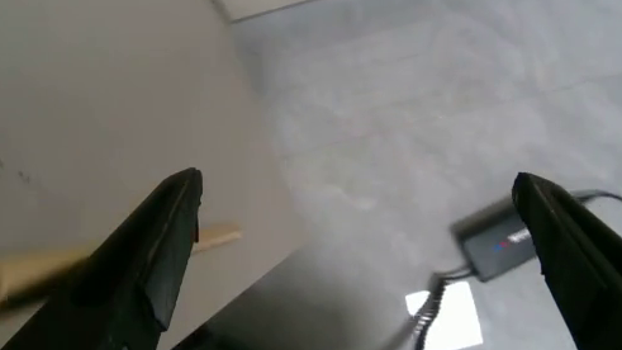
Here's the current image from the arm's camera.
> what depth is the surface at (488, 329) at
approximately 73.7 cm
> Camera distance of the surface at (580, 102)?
approximately 74.9 cm
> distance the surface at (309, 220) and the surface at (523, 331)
approximately 44.7 cm
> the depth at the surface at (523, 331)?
approximately 72.9 cm
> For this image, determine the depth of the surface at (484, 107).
approximately 76.8 cm
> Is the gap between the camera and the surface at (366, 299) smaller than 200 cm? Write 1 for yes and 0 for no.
1
